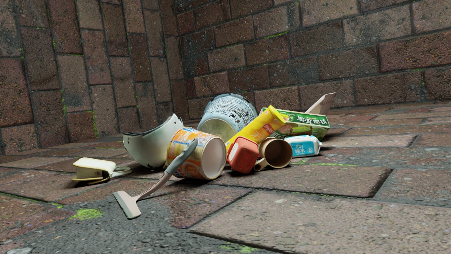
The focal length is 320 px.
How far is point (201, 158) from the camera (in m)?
0.850
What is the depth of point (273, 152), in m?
0.924
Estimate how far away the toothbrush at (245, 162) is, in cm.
102.5
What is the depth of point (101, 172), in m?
1.050
